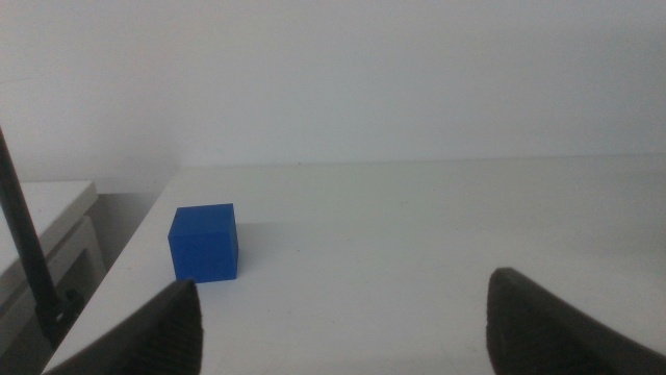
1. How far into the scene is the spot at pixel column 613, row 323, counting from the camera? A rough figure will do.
14 inches
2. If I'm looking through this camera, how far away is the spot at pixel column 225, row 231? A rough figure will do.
16 inches
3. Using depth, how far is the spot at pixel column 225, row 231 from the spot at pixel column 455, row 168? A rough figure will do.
14 inches
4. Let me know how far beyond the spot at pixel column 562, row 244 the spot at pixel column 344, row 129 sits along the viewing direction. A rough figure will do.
7 inches
